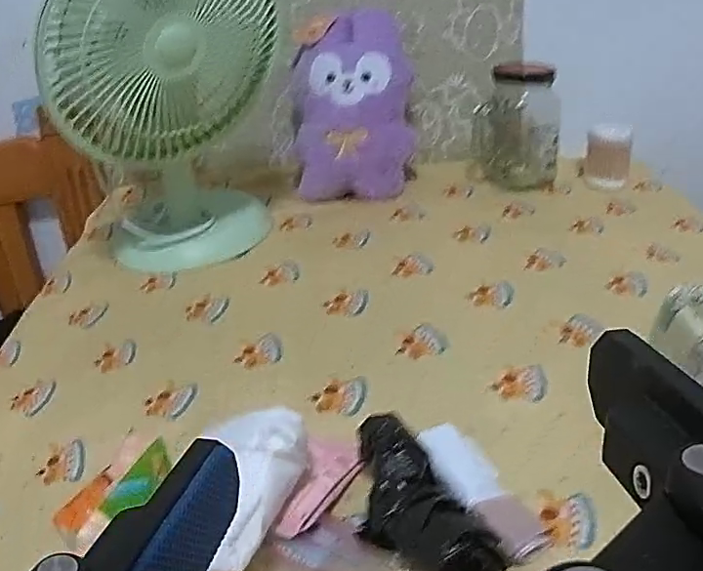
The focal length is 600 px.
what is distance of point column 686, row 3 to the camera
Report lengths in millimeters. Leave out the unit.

659

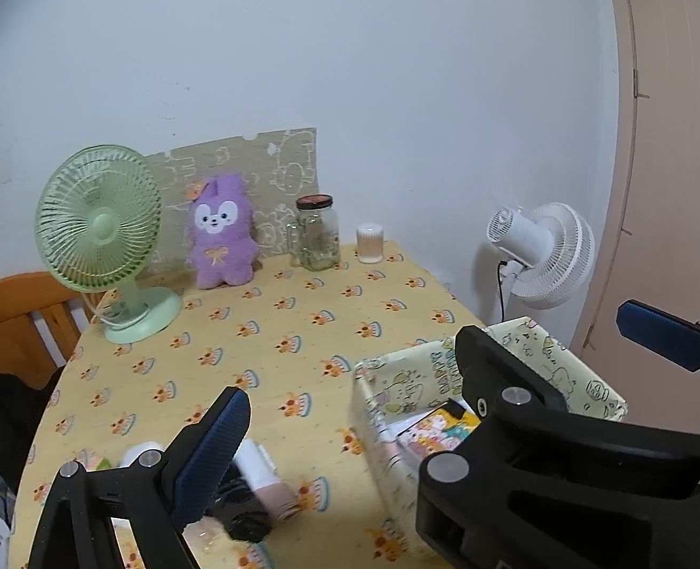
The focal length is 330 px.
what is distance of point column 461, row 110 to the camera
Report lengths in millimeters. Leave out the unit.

697

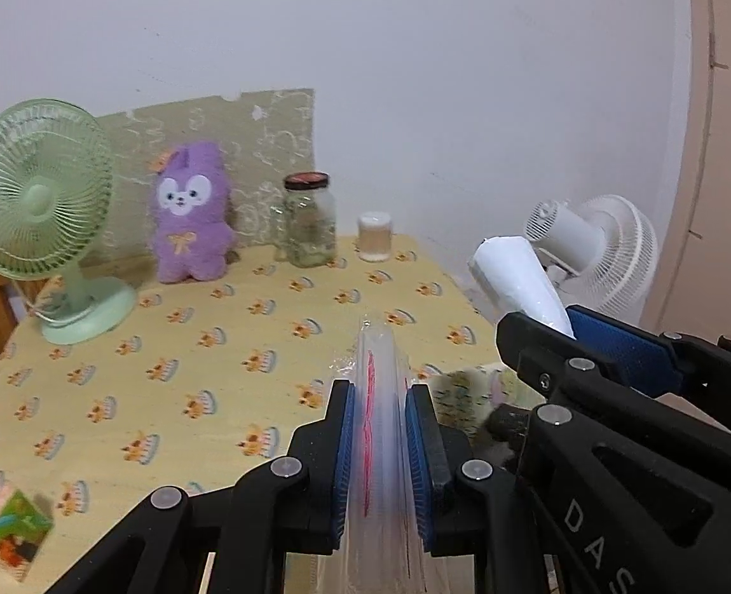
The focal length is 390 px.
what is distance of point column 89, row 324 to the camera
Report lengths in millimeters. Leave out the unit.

448

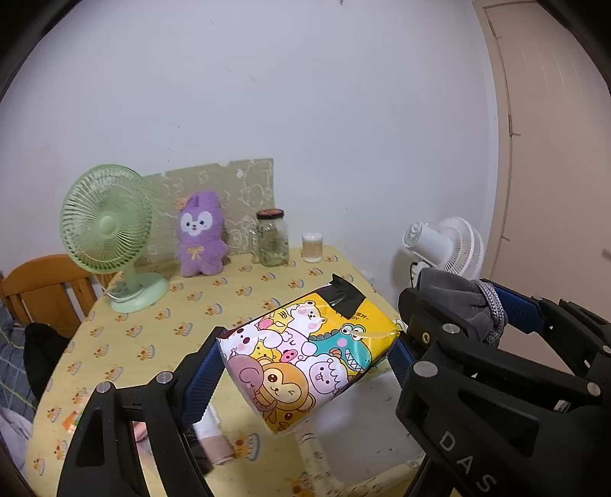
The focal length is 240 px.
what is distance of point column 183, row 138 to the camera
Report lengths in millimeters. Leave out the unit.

512

